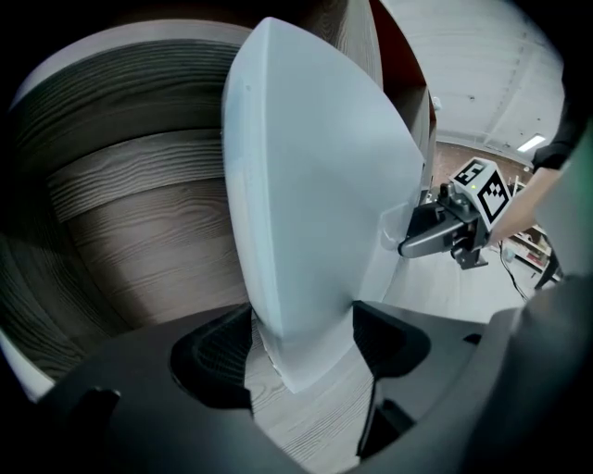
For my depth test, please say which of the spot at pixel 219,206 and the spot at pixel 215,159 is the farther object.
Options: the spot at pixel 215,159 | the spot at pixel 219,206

the spot at pixel 219,206

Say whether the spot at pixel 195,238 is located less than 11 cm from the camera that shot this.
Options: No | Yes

No

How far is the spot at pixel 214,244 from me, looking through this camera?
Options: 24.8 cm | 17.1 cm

17.1 cm

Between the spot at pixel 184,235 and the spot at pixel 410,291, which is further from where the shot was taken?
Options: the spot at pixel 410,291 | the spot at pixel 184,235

the spot at pixel 410,291

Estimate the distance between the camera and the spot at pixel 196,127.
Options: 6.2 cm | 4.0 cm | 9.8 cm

9.8 cm

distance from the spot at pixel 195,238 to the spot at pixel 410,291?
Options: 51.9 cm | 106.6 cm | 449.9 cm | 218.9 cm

51.9 cm

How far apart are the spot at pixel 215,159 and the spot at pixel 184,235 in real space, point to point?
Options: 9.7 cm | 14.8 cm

9.7 cm

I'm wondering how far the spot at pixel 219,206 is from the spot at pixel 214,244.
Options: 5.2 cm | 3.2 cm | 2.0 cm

5.2 cm

